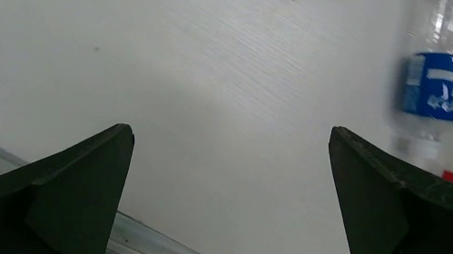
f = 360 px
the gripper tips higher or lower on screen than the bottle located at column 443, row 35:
lower
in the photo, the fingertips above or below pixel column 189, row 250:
above
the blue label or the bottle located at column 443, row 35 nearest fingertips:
blue label
